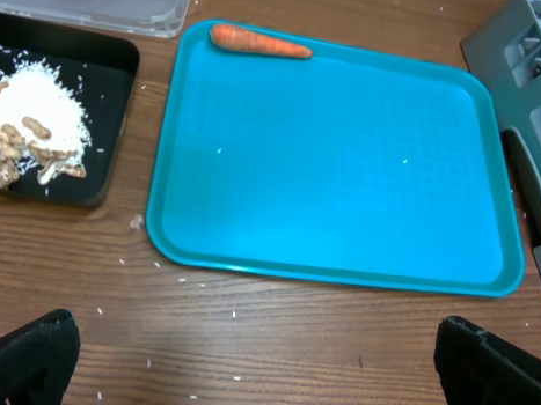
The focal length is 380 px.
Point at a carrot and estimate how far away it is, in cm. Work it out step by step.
Position in the image: (238, 39)
Endpoints: (211, 31), (305, 58)
Apparent span = sqrt((305 - 211)**2 + (58 - 31)**2) = 98 px
Real span ~ 12.1 cm
Distance from the camera = focal length * real span / apparent span = 380 * 12.1 / 98 = 46.9 cm
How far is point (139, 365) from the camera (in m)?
0.324
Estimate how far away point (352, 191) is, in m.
0.423
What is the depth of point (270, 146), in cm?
42.4
